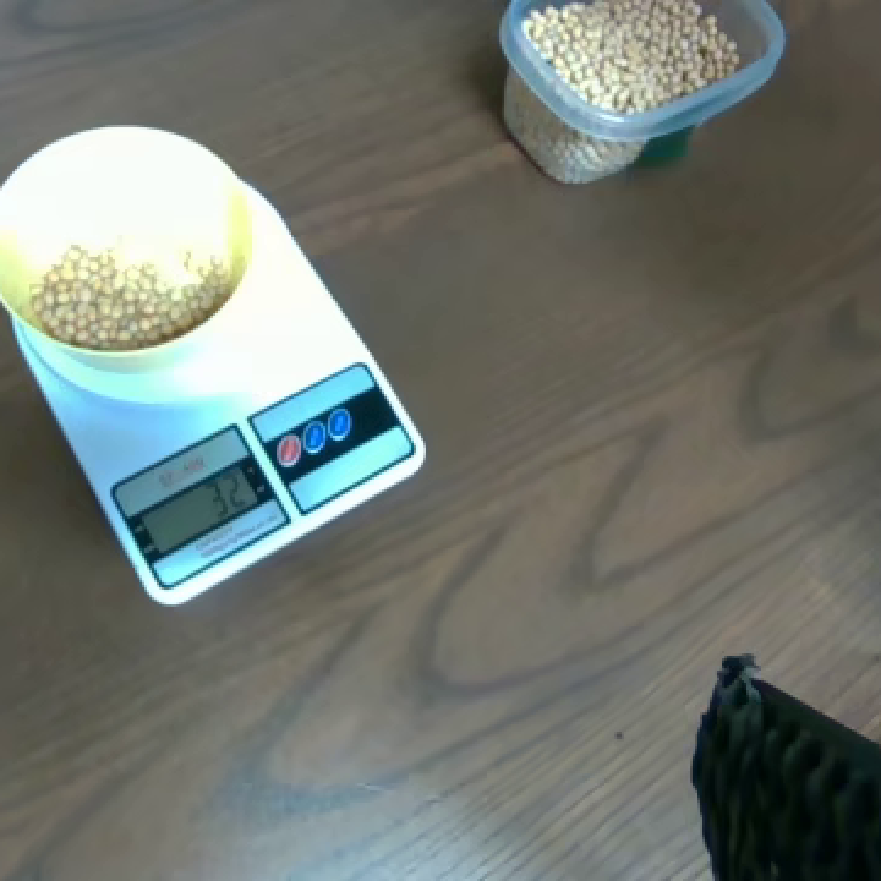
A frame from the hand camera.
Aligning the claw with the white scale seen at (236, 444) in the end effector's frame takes 48 millimeters to the left and 98 millimeters down.
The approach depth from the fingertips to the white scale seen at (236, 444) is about 273 millimeters.
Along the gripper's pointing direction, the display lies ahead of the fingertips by 253 millimeters.
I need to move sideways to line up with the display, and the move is 58 millimeters to the left.
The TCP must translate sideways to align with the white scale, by 48 millimeters to the left.
